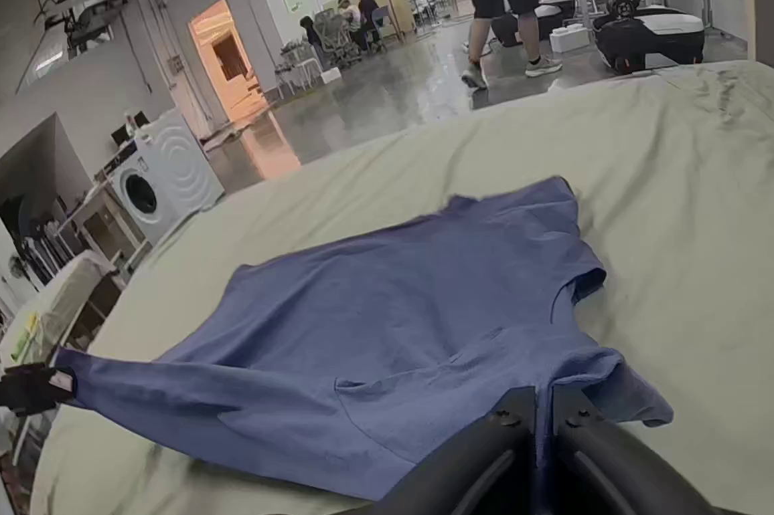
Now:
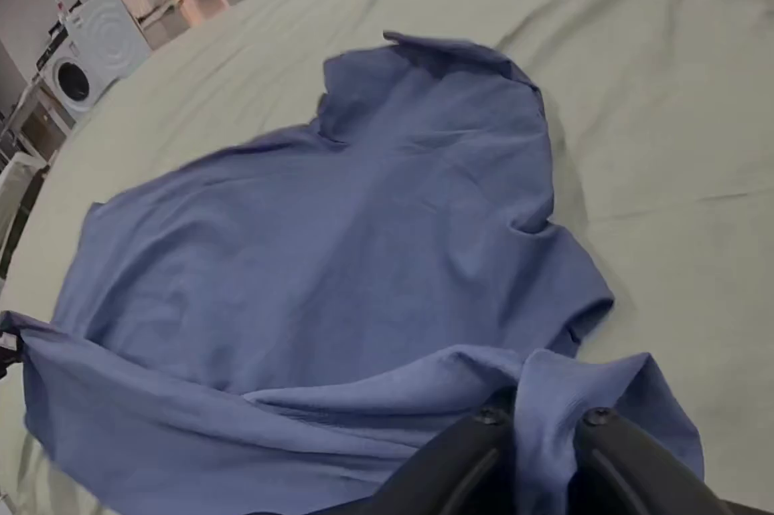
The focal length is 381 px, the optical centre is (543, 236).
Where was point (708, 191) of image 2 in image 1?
[724, 342]
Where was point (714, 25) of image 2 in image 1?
[727, 188]
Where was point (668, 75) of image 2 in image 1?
[691, 248]
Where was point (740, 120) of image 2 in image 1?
[748, 277]
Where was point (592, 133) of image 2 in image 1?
[637, 307]
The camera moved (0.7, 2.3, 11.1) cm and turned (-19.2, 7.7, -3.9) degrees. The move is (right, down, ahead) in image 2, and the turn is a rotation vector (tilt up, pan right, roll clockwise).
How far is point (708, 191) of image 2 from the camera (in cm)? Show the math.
In image 1: (724, 342)
Lens distortion: too large to triangulate
Depth by eye: about 23.5 cm
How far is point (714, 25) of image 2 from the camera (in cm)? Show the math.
In image 1: (727, 188)
Lens distortion: too large to triangulate
Depth by eye: about 34.7 cm
